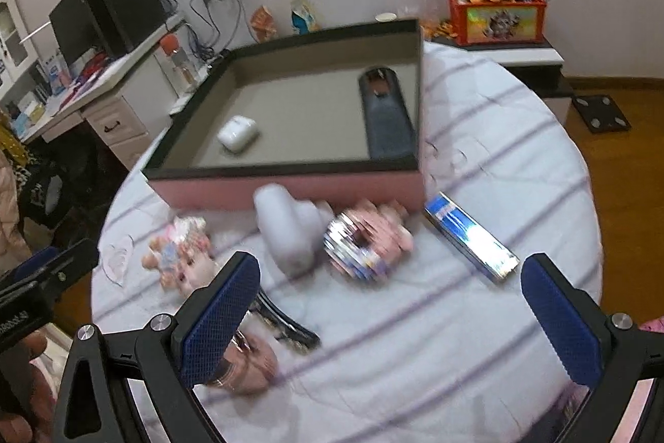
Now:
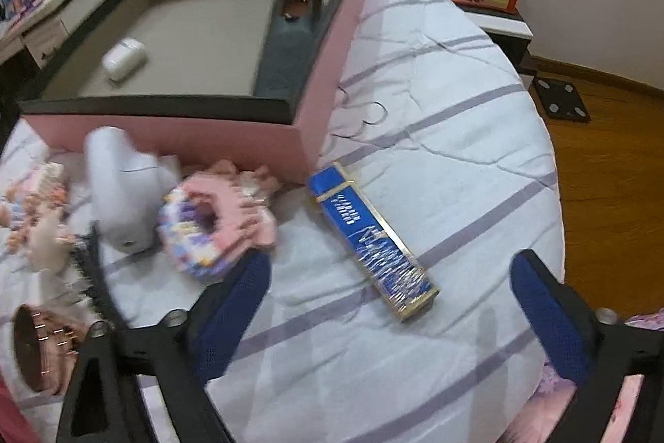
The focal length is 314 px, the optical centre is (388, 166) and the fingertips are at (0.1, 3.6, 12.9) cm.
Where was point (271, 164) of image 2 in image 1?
[398, 198]
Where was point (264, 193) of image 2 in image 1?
[399, 217]
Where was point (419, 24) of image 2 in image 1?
[473, 85]
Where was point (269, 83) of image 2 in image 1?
[381, 147]
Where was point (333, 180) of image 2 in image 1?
[442, 204]
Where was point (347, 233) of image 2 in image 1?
[459, 235]
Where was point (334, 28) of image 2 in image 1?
[422, 102]
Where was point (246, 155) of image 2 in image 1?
[379, 195]
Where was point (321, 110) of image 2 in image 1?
[424, 160]
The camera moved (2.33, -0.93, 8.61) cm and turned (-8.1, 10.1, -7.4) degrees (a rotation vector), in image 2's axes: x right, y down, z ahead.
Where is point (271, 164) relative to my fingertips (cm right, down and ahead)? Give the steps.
Match in image 1: (398, 198)
Lens distortion: too large to triangulate
Depth by eye ≈ 14.3 cm
Right of the camera ≈ -5.6 cm
Down from the camera ≈ -0.1 cm
Offset = (right, down, depth) − fingertips = (-5.6, -0.1, 14.3) − (0.1, 3.6, 12.9) = (-5.7, -3.7, 1.4) cm
If I closed now, would that point be between the fingertips? no
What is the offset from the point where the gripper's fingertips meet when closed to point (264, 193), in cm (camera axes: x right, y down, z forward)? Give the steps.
Match in image 1: (399, 217)
Lens distortion: too large to triangulate
Depth by eye ≈ 13.7 cm
Right of the camera ≈ -5.7 cm
Down from the camera ≈ 1.2 cm
Offset = (right, down, depth) − fingertips = (-5.7, 1.2, 13.7) − (0.1, 3.6, 12.9) = (-5.8, -2.4, 0.8) cm
If I closed now, would that point be between the fingertips? no
